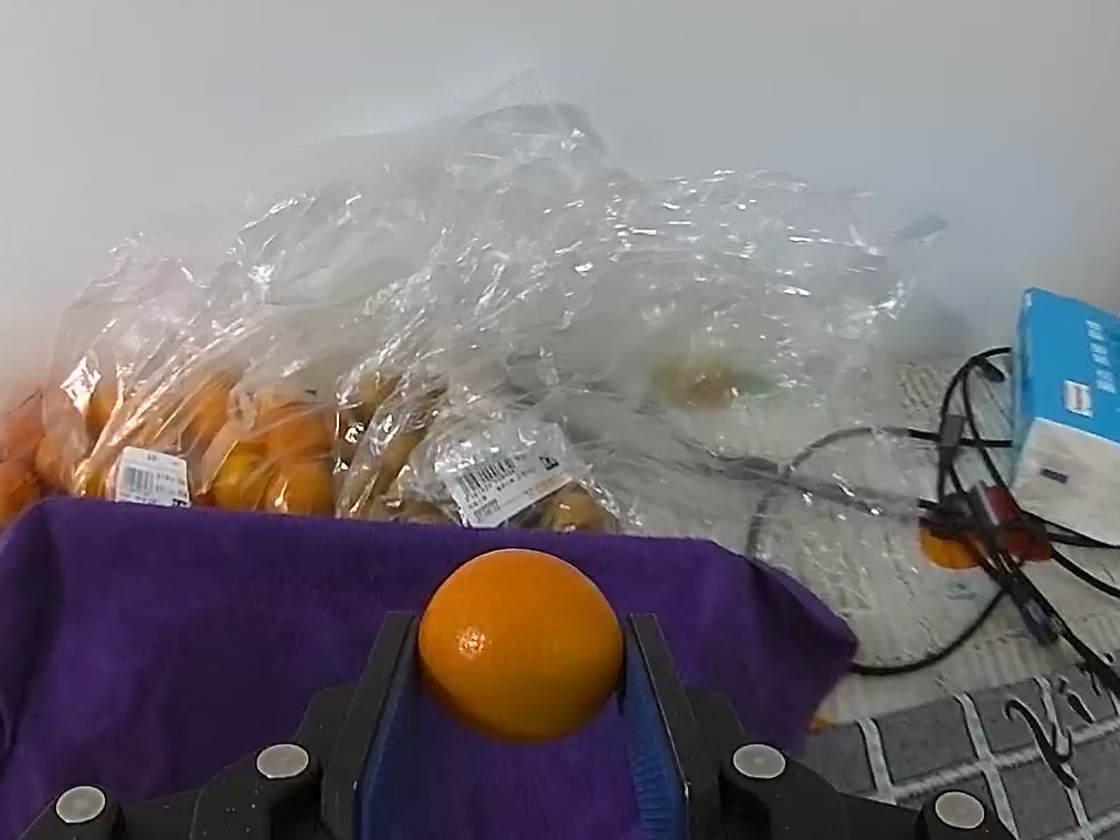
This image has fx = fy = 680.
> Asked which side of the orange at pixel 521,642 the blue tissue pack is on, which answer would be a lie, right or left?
left
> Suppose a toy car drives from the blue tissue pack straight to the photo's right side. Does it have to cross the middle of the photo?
no
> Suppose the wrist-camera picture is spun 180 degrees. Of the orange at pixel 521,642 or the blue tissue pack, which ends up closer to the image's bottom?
the blue tissue pack
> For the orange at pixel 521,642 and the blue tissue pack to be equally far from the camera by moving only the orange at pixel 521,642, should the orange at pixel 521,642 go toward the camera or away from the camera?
away from the camera
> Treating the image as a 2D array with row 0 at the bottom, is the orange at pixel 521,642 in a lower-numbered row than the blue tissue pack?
yes
